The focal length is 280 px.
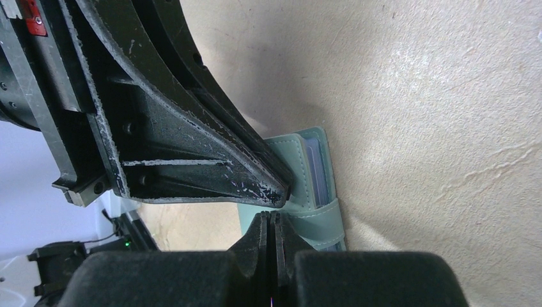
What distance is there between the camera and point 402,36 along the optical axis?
12.0cm

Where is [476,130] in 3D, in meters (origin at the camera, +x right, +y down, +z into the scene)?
(0.078, -0.010, 0.106)

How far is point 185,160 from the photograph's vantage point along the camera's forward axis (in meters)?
0.13

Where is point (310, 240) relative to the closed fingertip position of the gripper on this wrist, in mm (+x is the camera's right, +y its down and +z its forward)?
(21, 9, 3)

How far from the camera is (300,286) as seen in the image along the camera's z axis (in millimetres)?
36

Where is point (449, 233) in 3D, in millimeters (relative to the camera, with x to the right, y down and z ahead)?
(75, 33, 119)

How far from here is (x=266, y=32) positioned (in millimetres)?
179

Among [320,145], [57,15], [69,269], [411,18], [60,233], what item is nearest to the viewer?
[57,15]

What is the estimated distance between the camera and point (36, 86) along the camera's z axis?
0.10 meters

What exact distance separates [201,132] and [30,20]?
0.07m

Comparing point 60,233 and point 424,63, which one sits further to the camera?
point 60,233

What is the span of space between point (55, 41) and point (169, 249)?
1.117 feet

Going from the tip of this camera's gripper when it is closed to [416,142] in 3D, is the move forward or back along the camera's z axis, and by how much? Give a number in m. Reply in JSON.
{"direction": "back", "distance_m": 0.023}

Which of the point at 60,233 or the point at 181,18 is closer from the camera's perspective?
the point at 181,18

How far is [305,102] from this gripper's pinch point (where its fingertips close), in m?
0.07

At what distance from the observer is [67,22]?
0.10m

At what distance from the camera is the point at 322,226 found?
0.15m

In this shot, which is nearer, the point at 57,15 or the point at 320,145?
the point at 57,15

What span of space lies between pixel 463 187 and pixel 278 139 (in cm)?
8.7

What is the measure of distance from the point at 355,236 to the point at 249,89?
122mm

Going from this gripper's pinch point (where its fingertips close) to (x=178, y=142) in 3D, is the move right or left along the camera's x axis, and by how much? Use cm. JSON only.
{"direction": "left", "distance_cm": 4.4}

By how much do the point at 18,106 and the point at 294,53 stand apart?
0.466 ft

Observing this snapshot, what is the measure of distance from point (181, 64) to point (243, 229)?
113 mm

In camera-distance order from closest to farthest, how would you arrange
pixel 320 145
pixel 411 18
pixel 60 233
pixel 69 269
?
pixel 411 18
pixel 320 145
pixel 69 269
pixel 60 233

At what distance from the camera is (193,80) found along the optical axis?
0.13m

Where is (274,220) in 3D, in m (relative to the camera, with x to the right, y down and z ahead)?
(-0.001, 0.029, 0.126)

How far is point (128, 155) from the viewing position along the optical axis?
131mm
